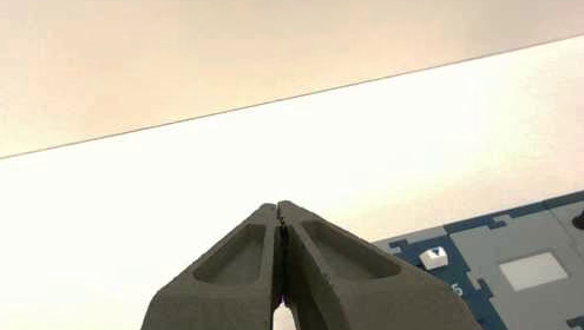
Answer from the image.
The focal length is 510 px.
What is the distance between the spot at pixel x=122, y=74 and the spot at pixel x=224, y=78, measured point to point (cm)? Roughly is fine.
12
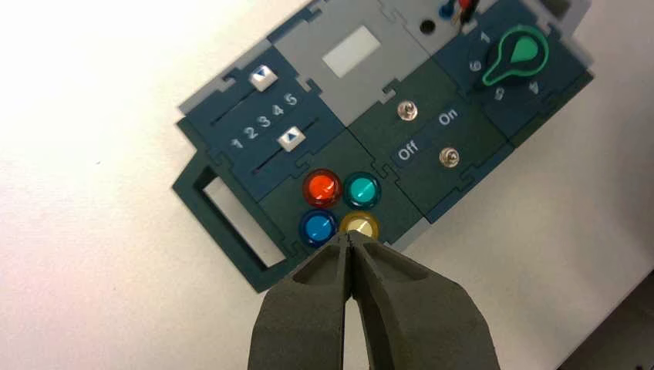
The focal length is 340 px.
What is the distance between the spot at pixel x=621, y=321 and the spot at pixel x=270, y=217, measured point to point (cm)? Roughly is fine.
40
